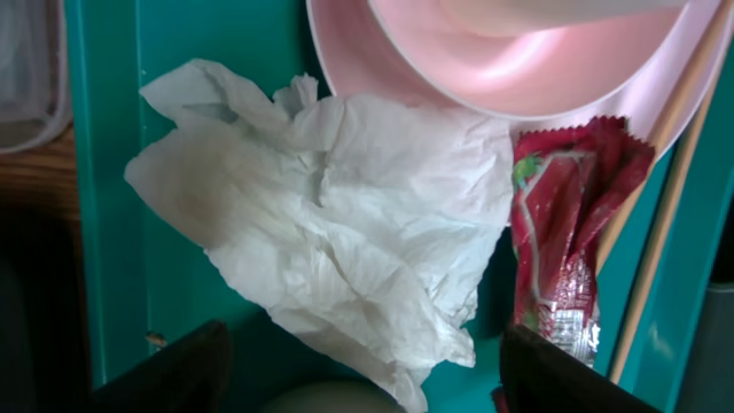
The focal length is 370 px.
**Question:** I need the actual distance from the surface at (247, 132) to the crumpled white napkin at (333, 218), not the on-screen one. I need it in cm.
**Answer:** 4.3 cm

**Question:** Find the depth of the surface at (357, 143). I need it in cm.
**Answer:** 13.5 cm

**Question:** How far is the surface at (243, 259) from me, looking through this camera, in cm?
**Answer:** 13.1 cm

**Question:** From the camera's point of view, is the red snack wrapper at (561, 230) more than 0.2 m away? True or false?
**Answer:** False

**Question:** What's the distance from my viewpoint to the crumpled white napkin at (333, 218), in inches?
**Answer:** 5.6 in

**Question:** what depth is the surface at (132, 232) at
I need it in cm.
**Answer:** 14.5 cm

